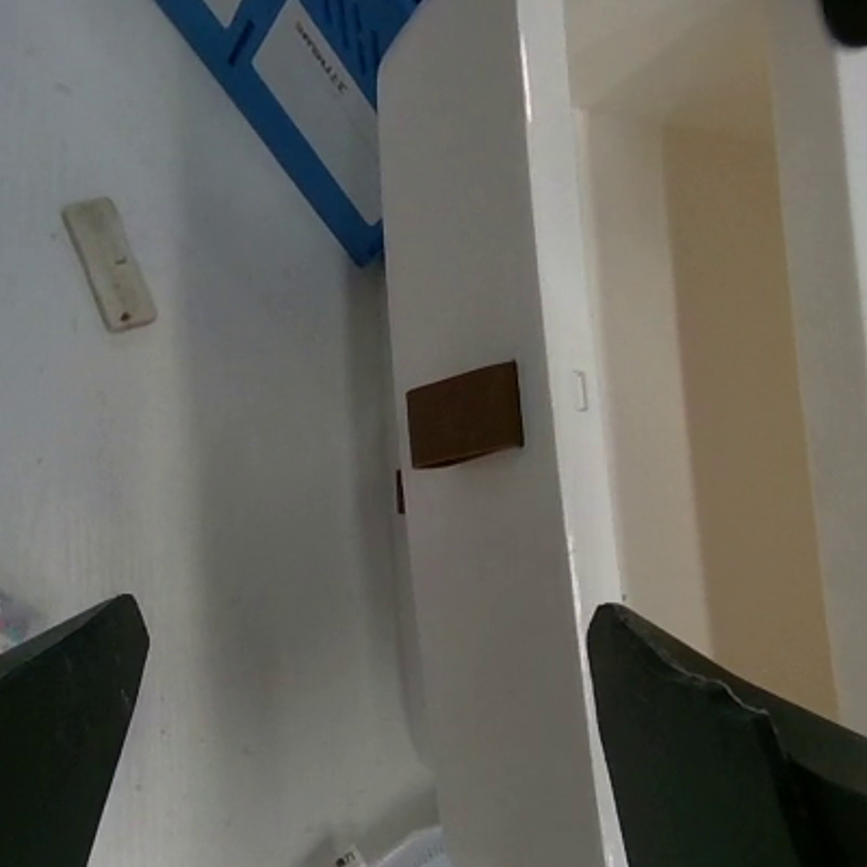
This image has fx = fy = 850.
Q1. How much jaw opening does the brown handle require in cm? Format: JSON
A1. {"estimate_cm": 2.1}

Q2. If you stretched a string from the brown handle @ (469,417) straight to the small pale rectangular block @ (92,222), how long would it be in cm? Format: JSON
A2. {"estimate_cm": 23.3}

